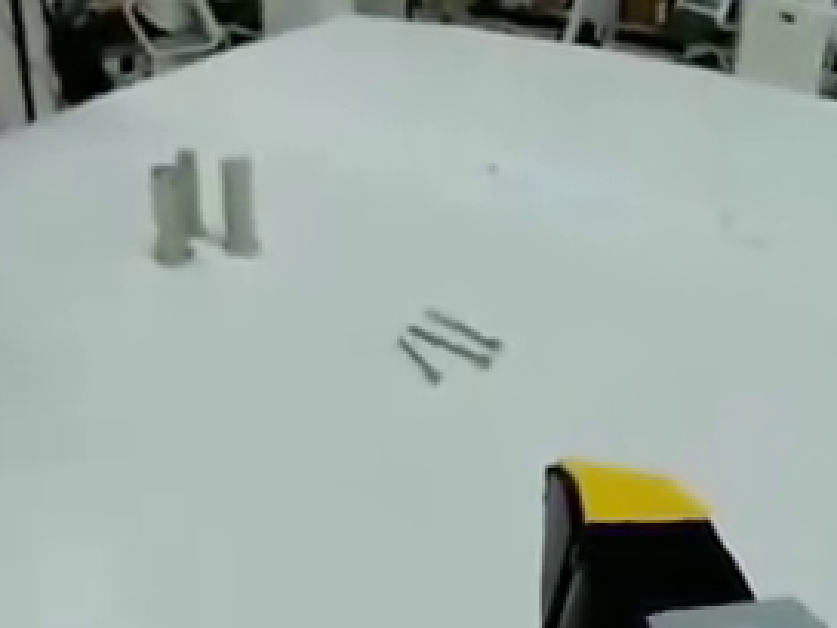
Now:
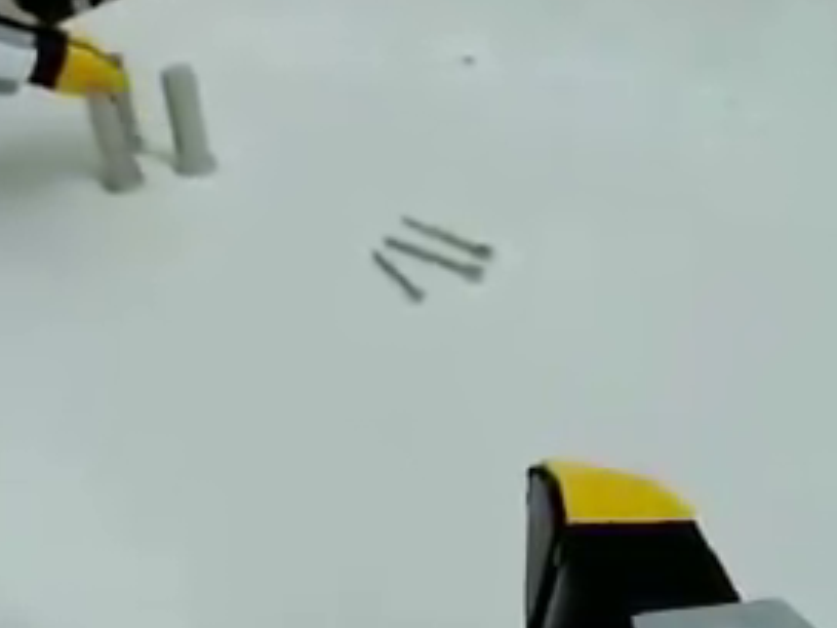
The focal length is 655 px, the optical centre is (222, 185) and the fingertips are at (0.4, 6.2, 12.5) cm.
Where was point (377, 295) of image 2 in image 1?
[397, 378]
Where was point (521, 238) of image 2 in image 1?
[528, 331]
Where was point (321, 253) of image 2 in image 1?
[347, 337]
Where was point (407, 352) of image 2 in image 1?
[422, 434]
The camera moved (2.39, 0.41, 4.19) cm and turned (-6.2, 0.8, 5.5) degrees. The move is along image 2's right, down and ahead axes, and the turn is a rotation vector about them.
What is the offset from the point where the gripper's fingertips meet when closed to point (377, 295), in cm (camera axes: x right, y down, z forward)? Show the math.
In image 1: (397, 378)
Lens distortion: too large to triangulate
Estimated depth ≈ 27.7 cm
Right of the camera ≈ 6.7 cm
Down from the camera ≈ 4.8 cm
From the fingertips = (right, down, depth) − fingertips = (6.7, 4.8, 27.7) − (0.4, 6.2, 12.5) = (6.3, -1.4, 15.2) cm
Between the fingers? no
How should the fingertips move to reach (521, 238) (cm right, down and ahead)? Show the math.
In image 1: (528, 331)
Lens distortion: too large to triangulate
Estimated depth ≈ 29.3 cm
Right of the camera ≈ 14.5 cm
Down from the camera ≈ 2.6 cm
From the fingertips = (right, down, depth) − fingertips = (14.5, 2.6, 29.3) − (0.4, 6.2, 12.5) = (14.1, -3.6, 16.8) cm
Between the fingers? no
